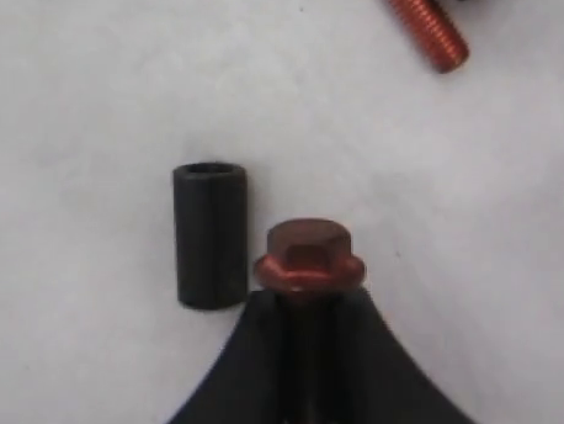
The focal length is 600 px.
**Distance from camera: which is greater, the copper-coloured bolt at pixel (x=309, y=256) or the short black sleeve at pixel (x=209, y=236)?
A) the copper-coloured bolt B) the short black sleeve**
B

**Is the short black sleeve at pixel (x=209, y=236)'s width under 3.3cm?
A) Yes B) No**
A

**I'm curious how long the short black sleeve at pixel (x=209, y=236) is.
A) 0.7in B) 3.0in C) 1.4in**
C

